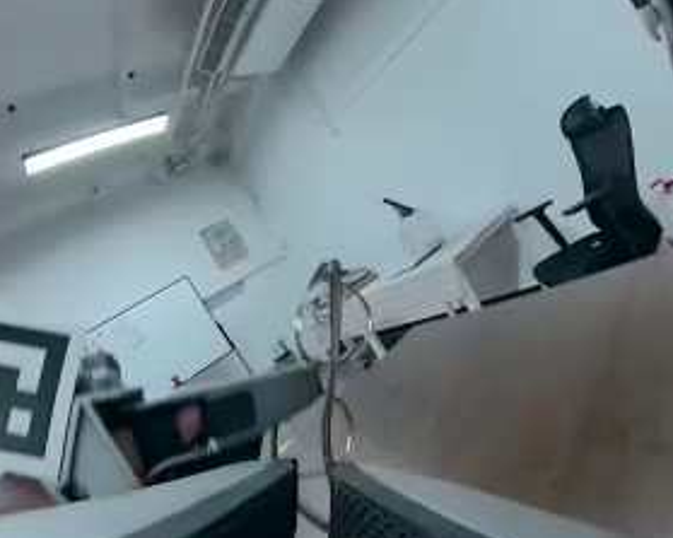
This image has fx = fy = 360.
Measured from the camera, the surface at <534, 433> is 0.377 m away.
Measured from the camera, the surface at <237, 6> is 2.154 m away.
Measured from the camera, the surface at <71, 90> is 2.438 m away.
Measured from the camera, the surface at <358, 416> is 0.705 m away.
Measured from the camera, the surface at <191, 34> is 2.767 m away.
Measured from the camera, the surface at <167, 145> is 3.370 m away.
